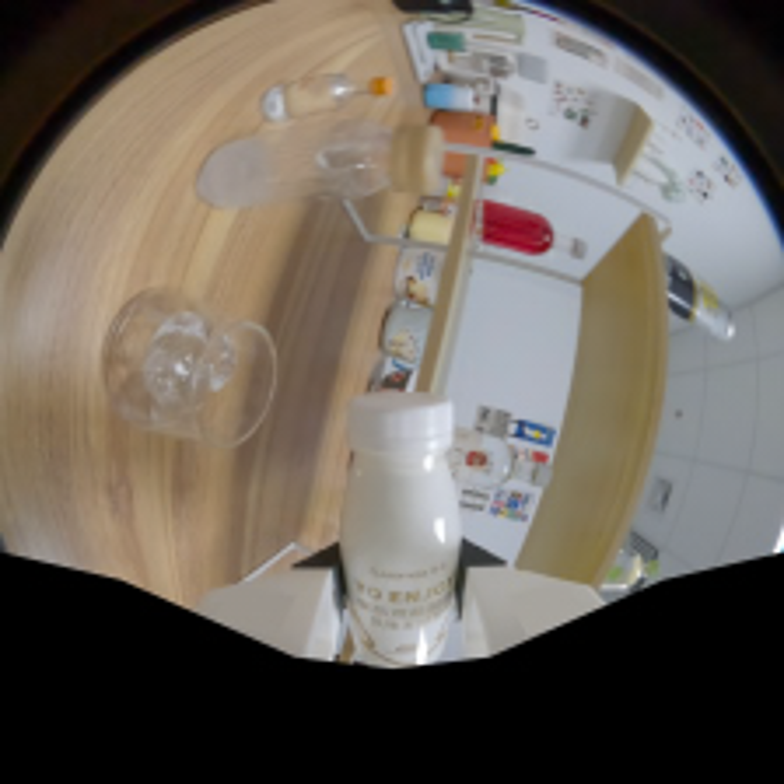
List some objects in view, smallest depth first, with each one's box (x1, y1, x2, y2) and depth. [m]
1. clear glass cup: [102, 287, 276, 448]; 0.104 m
2. clear glass bottle: [196, 119, 396, 210]; 0.105 m
3. wooden shelf: [416, 158, 483, 396]; 0.186 m
4. red bottle: [483, 200, 588, 259]; 0.197 m
5. wooden shelf: [518, 217, 668, 588]; 0.215 m
6. yellow jar: [410, 210, 455, 245]; 0.587 m

